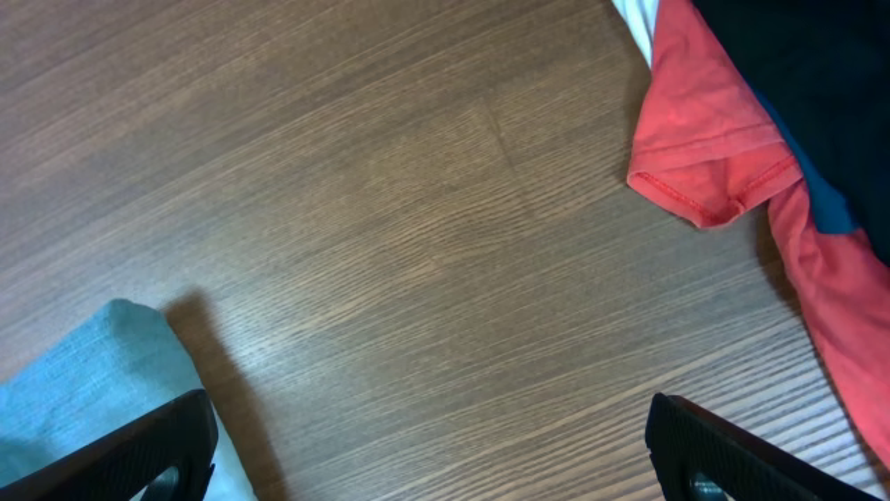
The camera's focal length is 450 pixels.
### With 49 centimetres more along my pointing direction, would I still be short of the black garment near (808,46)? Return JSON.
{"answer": false}

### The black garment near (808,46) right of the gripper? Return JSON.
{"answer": true}

